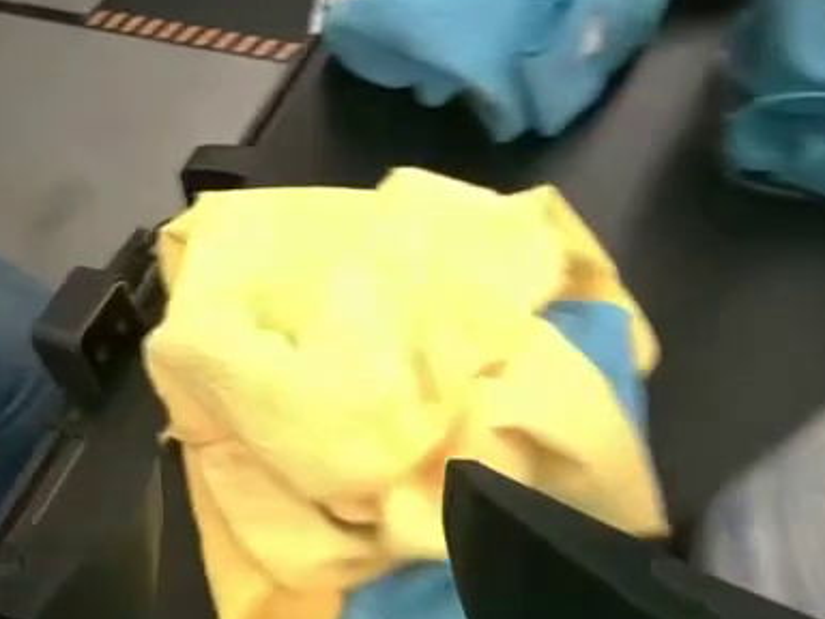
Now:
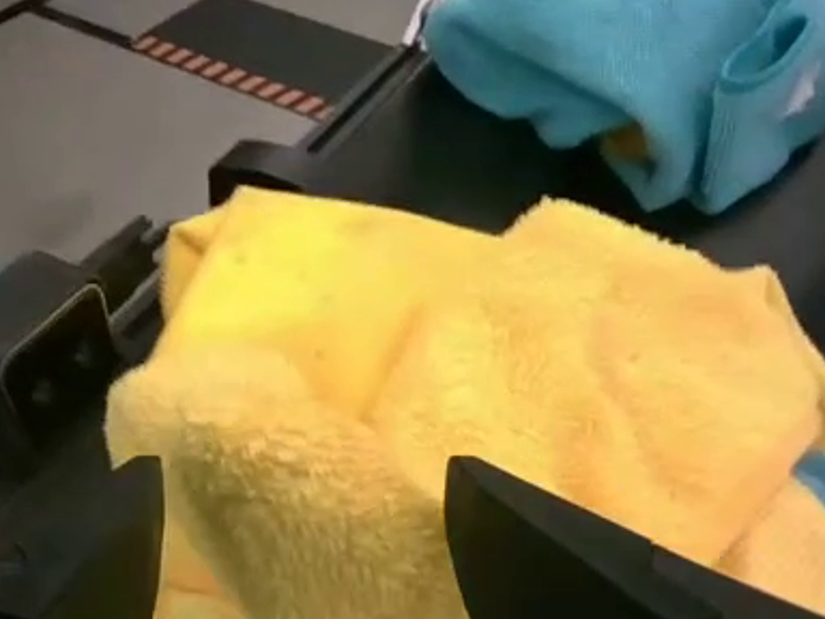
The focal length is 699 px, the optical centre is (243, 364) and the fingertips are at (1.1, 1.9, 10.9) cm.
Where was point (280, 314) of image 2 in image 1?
[240, 276]
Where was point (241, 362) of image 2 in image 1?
[218, 311]
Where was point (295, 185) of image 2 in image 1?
[242, 178]
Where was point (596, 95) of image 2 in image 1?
[443, 70]
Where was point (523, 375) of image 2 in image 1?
[386, 290]
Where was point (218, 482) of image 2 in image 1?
[211, 379]
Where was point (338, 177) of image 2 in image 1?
[273, 161]
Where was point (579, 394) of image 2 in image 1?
[419, 295]
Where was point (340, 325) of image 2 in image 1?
[278, 278]
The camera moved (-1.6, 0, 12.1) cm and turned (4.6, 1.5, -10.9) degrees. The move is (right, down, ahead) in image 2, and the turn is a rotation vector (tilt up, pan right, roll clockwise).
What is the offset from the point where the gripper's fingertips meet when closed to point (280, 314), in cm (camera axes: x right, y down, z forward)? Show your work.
In image 1: (240, 276)
Lens distortion: small
Corrected for the turn = (240, 276) rotated by (-4.6, -1.5, 10.9) degrees = (233, 331)
Shift in x = 233 − 280 = -47 px
Pixels from centre = 233 − 243 = -10 px
Depth = (focal length × move right − pixels from centre × move ahead) / shift = (699 × (-1.6) − (-10) × 12.1) / (-47) = (-1118.4 − (-121)) / (-47) = -997.4 / (-47) = 21.2 cm
Right of the camera = (x − centre x) × depth / focal length = (280 − 243) × 21.2 / 699 = 1.1 cm
Down from the camera = (y − centre y) × depth / focal length = (314 − 364) × 21.2 / 699 = -1.5 cm
Offset = (right, down, depth) − fingertips = (1.1, -1.5, 21.2) − (1.1, 1.9, 10.9) = (0.0, -3.4, 10.3) cm
If I closed now, would that point be between the fingertips? no
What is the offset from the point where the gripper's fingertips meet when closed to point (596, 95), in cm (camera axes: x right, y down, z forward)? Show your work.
In image 1: (443, 70)
Lens distortion: small
Corrected for the turn = (443, 70) rotated by (-4.6, -1.5, 10.9) degrees = (463, 175)
Shift in x = 463 − 596 = -133 px
Pixels from centre = 463 − 243 = 220 px
Depth = (focal length × move right − pixels from centre × move ahead) / shift = (699 × (-1.6) − 220 × 12.1) / (-133) = (-1118.4 − 2662) / (-133) = -3780.4 / (-133) = 28.4 cm
Right of the camera ≈ 14.5 cm
Down from the camera ≈ -11.0 cm
Offset = (right, down, depth) − fingertips = (14.5, -11.0, 28.4) − (1.1, 1.9, 10.9) = (13.4, -12.9, 17.5) cm
If I closed now, would that point be between the fingertips? no
